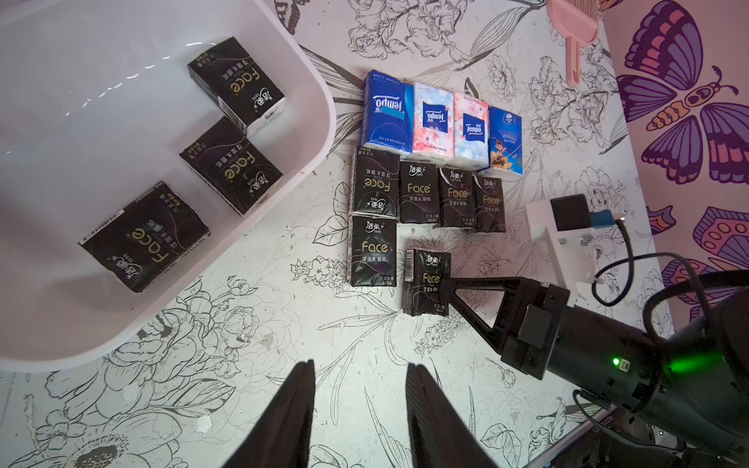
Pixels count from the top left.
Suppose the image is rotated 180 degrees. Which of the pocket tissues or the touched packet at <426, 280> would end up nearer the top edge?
the touched packet
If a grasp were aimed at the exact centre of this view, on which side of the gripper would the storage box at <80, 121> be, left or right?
left
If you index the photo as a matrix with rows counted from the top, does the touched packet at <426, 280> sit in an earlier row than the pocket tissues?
no
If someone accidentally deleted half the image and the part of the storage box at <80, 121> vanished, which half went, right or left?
left
